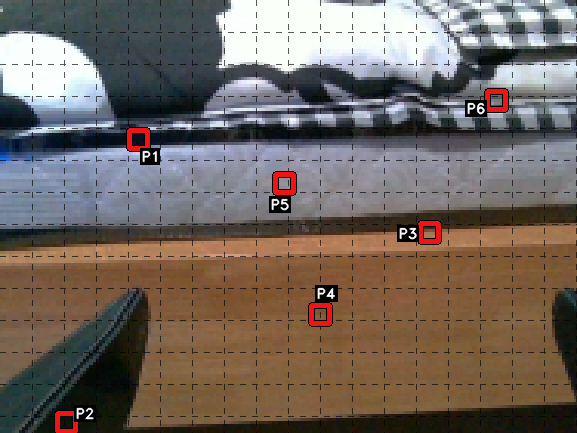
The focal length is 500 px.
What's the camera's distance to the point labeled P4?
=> 325 mm.
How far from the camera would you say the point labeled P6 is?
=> 290 mm.
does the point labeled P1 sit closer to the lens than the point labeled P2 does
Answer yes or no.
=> No.
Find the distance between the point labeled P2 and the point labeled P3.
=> 272 mm.
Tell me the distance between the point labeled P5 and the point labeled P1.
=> 87 mm.
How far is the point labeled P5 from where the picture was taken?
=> 299 mm.
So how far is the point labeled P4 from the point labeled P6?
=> 173 mm.
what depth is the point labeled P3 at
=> 315 mm.
